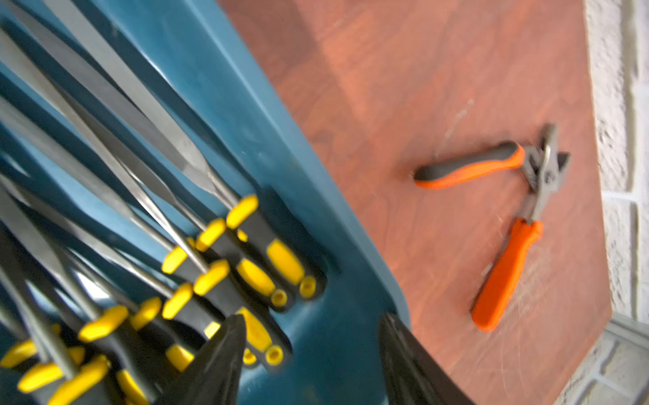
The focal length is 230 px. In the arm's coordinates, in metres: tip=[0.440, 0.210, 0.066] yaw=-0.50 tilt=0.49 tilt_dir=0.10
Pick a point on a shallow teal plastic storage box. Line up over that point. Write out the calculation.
Shallow teal plastic storage box: at (156, 39)
Spot straight below the gripper: (293, 286)
Error right in the image ≈ -0.052 m
Error up in the image ≈ 0.107 m
Image right, in the arm's axes = (cos(yaw), sin(yaw)) = (cos(-0.50), sin(-0.50)) = (0.878, -0.479)
Image up, in the arm's axes = (-sin(yaw), cos(yaw)) = (0.479, 0.878)
Move = error right · image right + error up · image up = -0.052 · (0.878, -0.479) + 0.107 · (0.479, 0.878) = (0.006, 0.119) m
New position = tip + move = (0.440, 0.210) + (0.006, 0.119) = (0.446, 0.329) m
Distance to move = √(0.006² + 0.119²) = 0.119 m
Lined up before the move (within 0.02 m)? 0.119 ≥ 0.02, so no
